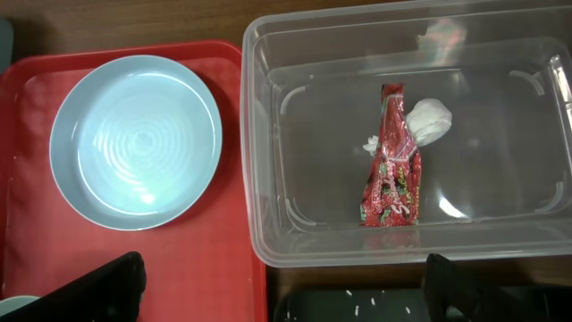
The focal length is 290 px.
Operator: With 12 o'clock as straight ahead, which is closer to the direction of the white tissue for a viewer in front of the camera looking back at it: 9 o'clock or 3 o'clock?
Robot: 9 o'clock
Operator: Is it true that the white tissue is anywhere but the right half of the image?
Robot: no
Operator: Turn the image a quarter turn anticlockwise: which of the white tissue or the red wrapper is then nearer the right-hand edge?
Robot: the red wrapper
